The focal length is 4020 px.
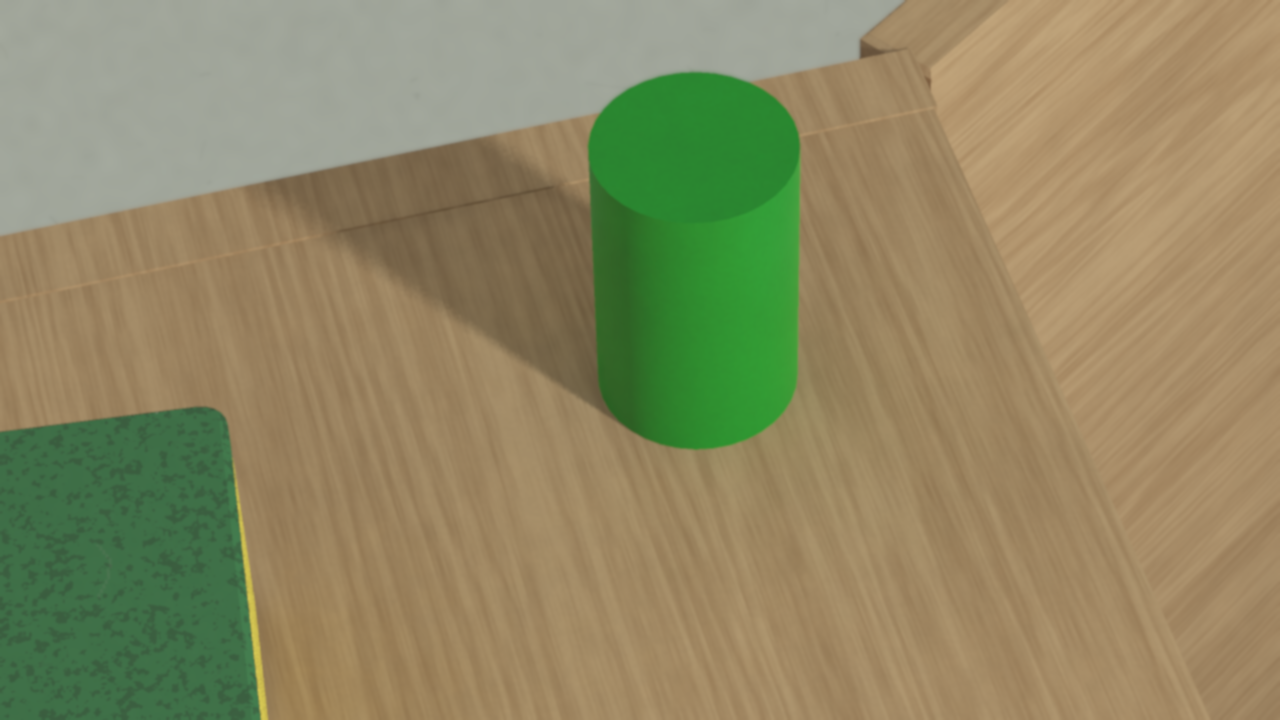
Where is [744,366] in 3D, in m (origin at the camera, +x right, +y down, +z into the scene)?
(0.014, 0.001, 0.551)

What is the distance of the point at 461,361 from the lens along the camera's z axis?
573mm

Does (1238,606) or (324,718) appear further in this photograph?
(1238,606)

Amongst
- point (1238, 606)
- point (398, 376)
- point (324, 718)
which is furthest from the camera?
point (1238, 606)

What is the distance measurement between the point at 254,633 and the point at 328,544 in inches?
1.56

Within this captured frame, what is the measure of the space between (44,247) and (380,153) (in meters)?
1.717

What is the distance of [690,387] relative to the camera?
1.810 feet

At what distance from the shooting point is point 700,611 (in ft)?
1.780

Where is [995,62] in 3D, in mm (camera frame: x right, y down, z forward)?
(55, -46, 625)

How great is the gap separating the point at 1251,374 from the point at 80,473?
13.22 inches

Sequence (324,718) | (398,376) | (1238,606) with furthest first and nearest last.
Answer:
(1238,606) → (398,376) → (324,718)

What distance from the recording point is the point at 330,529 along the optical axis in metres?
0.553

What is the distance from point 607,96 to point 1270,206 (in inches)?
62.68

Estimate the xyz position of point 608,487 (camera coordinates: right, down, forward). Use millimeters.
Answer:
(-4, 18, 557)

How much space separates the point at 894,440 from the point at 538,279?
5.9 cm

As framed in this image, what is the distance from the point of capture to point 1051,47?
0.638m

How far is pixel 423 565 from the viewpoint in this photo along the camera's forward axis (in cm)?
54.9

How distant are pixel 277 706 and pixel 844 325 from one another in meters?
0.102

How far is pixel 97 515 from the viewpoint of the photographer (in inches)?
19.85

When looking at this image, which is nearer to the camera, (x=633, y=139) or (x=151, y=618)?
(x=151, y=618)

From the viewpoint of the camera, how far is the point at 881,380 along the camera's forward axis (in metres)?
0.569

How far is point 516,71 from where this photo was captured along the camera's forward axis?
234.5 centimetres

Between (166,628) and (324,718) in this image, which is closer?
(166,628)
